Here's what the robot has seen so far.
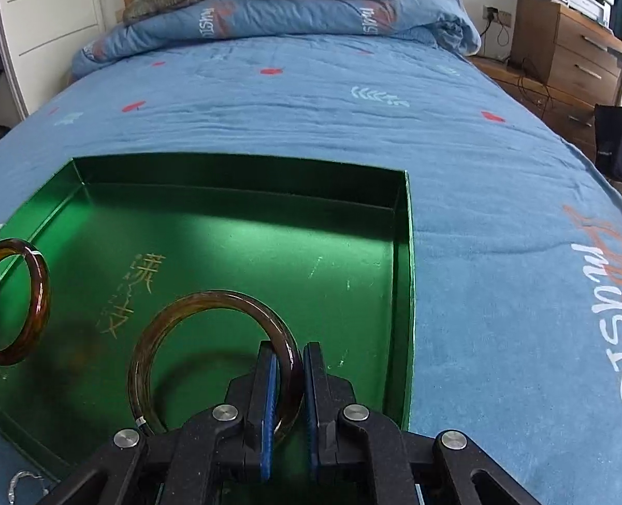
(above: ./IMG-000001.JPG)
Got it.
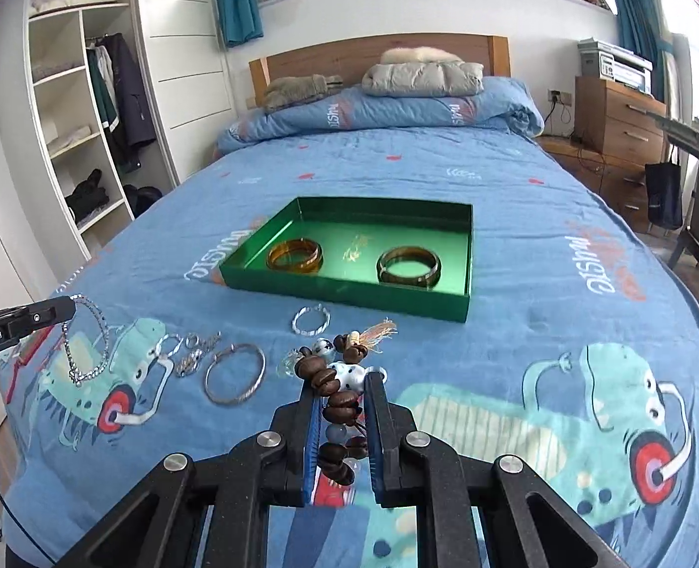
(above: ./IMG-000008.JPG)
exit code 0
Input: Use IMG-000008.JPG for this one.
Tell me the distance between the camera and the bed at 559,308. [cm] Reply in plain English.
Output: Relative to the camera, the bed at 559,308 sits at a depth of 27.7 cm.
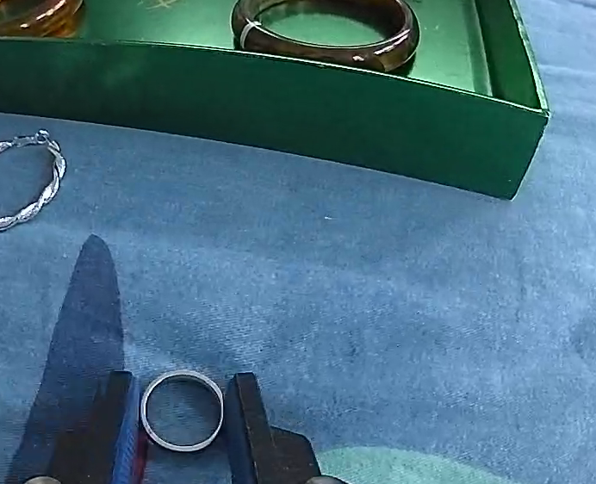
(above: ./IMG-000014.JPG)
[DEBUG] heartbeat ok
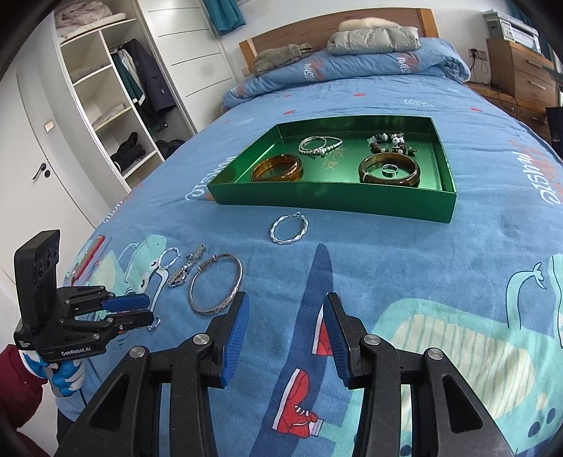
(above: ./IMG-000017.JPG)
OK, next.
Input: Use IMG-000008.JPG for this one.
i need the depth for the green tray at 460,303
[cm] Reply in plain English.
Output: The green tray at 460,303 has a depth from the camera of 27.8 cm.
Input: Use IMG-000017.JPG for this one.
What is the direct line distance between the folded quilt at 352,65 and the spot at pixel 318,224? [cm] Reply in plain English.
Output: Taking depth into account, the folded quilt at 352,65 and the spot at pixel 318,224 are 117.8 cm apart.
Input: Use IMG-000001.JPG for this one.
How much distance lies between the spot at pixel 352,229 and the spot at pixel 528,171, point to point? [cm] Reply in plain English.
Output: The distance of the spot at pixel 352,229 from the spot at pixel 528,171 is about 24.1 cm.
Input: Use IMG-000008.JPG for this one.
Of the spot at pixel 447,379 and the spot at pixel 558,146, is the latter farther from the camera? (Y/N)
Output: Y
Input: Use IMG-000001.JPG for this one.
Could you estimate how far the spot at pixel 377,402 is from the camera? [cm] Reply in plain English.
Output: Seen from the camera, the spot at pixel 377,402 lies at a depth of 13.0 cm.
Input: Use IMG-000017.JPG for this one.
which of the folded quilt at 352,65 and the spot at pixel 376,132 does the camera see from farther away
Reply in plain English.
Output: Given the folded quilt at 352,65 and the spot at pixel 376,132, the farther one from the lens is the folded quilt at 352,65.
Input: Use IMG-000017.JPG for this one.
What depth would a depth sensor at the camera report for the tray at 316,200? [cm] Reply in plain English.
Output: The depth of the tray at 316,200 is 22.4 cm.
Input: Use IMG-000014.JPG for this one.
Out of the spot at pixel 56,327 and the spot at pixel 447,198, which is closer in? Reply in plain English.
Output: Between the spot at pixel 56,327 and the spot at pixel 447,198, the one that comes first in depth is the spot at pixel 56,327.
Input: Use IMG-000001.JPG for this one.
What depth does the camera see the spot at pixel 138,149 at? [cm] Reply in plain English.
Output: Looking through the camera, the spot at pixel 138,149 is about 30.8 cm away.
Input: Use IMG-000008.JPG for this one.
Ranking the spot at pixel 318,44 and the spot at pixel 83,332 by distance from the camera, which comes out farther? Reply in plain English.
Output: Between the spot at pixel 318,44 and the spot at pixel 83,332, the more distant from the lens is the spot at pixel 318,44.
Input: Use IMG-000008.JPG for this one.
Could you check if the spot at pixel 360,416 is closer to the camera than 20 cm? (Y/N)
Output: Y
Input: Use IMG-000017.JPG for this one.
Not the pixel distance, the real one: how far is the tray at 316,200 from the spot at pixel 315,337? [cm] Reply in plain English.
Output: From the tray at 316,200 to the spot at pixel 315,337 it is 13.6 cm.
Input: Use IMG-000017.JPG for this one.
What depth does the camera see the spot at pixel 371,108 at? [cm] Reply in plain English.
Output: The spot at pixel 371,108 has a depth from the camera of 46.3 cm.
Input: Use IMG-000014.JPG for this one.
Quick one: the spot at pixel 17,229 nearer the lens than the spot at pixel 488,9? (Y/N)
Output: Y
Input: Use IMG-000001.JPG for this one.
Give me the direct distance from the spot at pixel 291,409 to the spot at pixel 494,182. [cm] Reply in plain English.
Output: As the crow flies, the spot at pixel 291,409 to the spot at pixel 494,182 is 26.9 cm.
